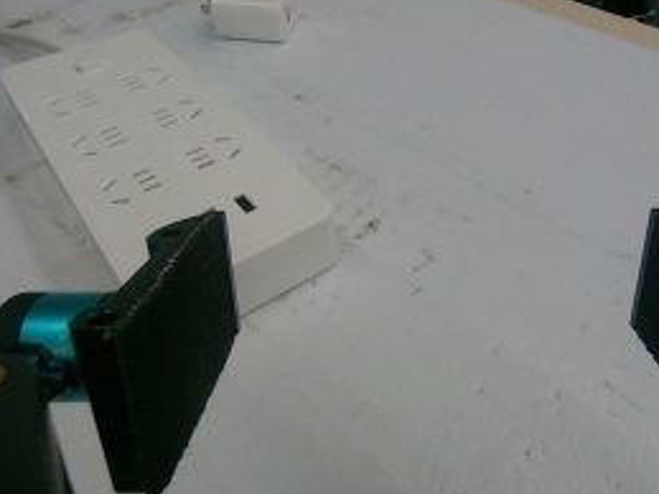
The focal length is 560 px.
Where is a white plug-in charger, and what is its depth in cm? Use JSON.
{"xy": [250, 8], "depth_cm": 37.2}
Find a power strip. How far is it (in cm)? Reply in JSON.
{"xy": [161, 156], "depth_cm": 25.2}
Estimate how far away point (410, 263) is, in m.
0.249
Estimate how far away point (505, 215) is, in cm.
27.0
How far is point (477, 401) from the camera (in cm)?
20.4
